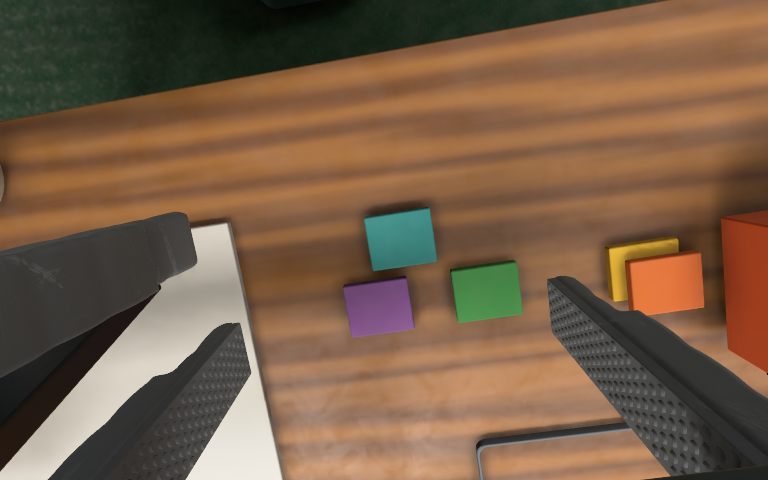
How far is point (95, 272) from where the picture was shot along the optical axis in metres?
0.137

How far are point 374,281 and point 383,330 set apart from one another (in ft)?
0.153

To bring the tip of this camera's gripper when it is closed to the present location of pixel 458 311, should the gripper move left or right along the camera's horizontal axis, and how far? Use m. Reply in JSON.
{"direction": "right", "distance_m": 0.063}

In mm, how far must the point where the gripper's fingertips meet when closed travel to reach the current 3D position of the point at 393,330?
250

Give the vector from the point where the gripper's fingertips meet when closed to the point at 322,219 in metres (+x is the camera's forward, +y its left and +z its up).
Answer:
(0.244, 0.062, 0.056)

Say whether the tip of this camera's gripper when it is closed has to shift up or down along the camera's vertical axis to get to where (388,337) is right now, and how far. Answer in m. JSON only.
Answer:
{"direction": "down", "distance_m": 0.057}

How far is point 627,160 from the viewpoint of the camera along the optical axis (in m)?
0.426

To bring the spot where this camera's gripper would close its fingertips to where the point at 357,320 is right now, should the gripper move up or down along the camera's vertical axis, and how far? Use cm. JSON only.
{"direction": "down", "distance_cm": 3.8}

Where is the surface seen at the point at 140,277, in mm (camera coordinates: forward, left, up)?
(158, 79, -12)

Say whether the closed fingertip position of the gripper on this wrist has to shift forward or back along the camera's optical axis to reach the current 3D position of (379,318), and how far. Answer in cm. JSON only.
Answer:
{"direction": "forward", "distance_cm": 24.5}

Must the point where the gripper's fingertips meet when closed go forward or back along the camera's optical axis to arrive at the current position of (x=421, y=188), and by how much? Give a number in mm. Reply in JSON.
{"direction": "forward", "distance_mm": 235}

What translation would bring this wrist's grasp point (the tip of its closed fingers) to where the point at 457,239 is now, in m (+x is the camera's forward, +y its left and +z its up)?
(0.241, -0.063, 0.037)

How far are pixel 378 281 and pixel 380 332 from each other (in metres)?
0.048

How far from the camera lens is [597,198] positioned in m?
0.433

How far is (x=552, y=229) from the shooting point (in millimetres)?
440

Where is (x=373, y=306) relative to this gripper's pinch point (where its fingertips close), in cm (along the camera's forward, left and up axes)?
(24.3, 1.4, -2.5)

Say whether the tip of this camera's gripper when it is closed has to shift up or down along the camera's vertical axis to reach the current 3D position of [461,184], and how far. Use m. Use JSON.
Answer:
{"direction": "up", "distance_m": 0.087}

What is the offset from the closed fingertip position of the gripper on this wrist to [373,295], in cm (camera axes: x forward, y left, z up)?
(24.1, 1.4, -1.4)

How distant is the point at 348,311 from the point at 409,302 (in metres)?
0.057

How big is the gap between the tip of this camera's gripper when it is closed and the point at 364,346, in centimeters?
27.2
